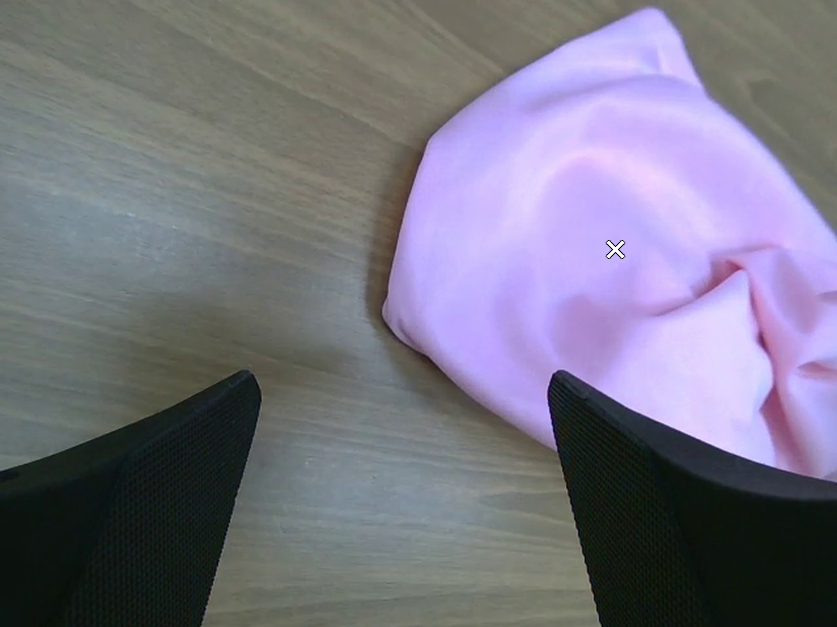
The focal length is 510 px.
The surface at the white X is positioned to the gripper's right.
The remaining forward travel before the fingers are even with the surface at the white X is 108 millimeters.
